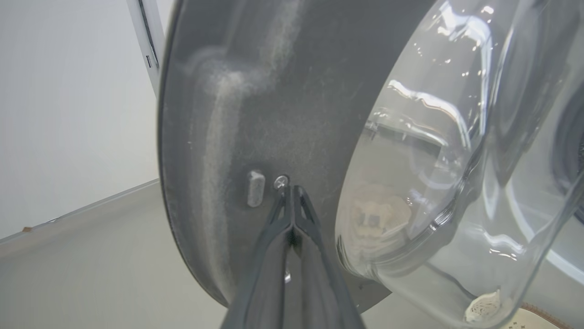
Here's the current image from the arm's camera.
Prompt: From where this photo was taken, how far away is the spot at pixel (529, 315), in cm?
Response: Looks like 36.6 cm.

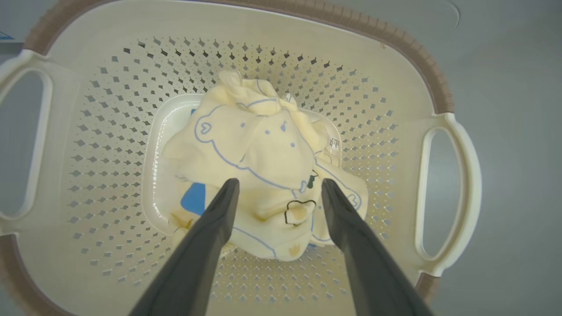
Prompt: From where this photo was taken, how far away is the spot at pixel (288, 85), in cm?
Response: Looks like 22.0 cm.

